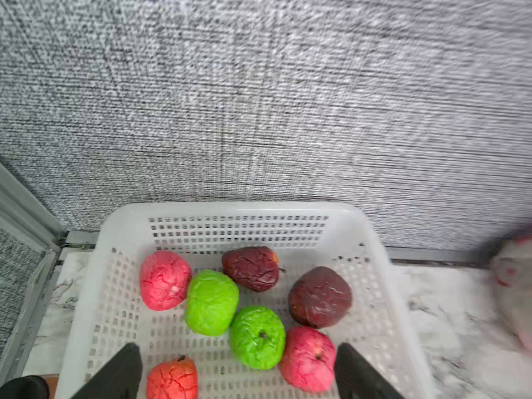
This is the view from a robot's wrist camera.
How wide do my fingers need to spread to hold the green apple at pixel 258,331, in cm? Around 6.4 centimetres.
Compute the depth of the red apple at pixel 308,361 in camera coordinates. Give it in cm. Around 26.4 centimetres.
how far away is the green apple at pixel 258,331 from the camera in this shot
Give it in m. Around 0.277 metres.
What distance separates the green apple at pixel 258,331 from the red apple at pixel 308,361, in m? Around 0.060 metres.
